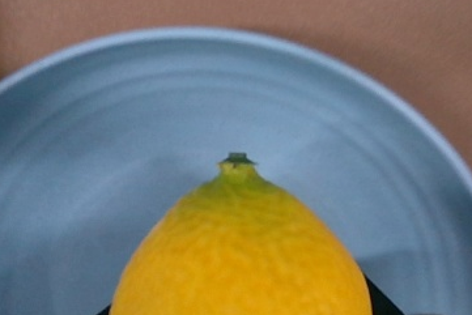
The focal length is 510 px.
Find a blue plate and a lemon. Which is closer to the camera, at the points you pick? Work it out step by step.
Blue plate: at (17, 220), depth: about 16.0 cm
Lemon: at (241, 305), depth: about 9.2 cm
Depths: 9.2 < 16.0
Answer: lemon
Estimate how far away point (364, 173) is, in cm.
15.9
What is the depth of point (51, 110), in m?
0.150
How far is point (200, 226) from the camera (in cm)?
10.6
